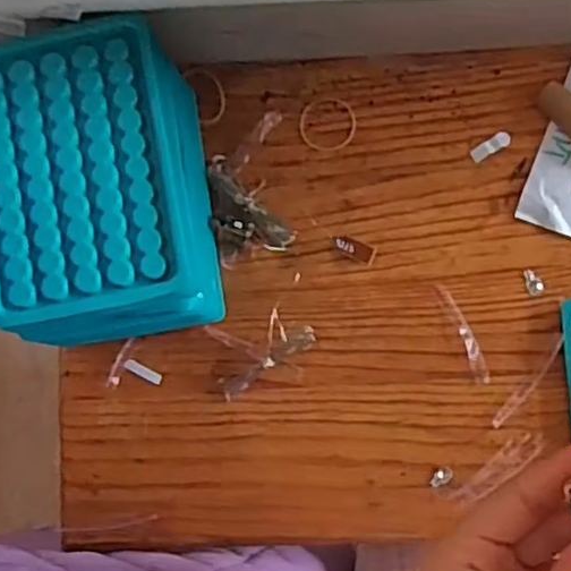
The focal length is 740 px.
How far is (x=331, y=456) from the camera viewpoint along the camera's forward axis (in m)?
0.385

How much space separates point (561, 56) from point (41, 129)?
0.262 m

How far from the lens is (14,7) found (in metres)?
0.333

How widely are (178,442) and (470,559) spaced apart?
0.693ft

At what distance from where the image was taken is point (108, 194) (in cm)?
35.5

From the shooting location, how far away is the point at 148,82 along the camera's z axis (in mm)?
355

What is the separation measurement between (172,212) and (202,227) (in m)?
0.051

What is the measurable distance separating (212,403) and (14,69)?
0.184m

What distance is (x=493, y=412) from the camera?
1.204ft

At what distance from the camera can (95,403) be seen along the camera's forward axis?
421mm

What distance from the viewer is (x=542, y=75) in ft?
1.297

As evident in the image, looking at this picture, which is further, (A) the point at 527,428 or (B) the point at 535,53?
(B) the point at 535,53

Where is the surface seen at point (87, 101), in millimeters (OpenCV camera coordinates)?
(-87, -81, 364)

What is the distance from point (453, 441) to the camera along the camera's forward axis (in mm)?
370

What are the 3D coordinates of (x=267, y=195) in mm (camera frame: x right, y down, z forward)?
(-7, -47, 415)

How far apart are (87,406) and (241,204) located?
0.460ft

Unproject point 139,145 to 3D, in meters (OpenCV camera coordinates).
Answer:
(-0.063, -0.061, 0.357)

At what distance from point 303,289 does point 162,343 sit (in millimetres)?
85

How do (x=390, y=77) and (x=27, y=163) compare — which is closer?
(x=27, y=163)

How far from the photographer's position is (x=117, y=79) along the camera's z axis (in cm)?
36.3
